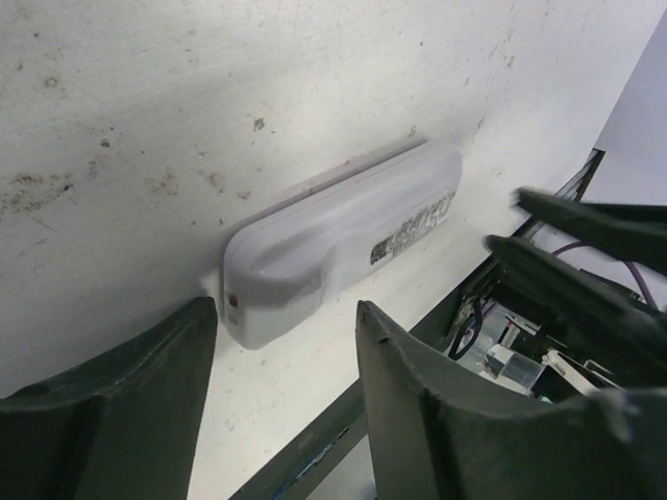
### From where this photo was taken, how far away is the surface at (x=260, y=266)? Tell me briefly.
Depth: 13.7 cm.

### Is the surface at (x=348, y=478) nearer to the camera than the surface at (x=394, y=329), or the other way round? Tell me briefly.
Going with the surface at (x=394, y=329).

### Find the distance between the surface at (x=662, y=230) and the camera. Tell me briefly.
It's 15.4 cm away.

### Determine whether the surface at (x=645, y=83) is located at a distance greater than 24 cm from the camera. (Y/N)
Y

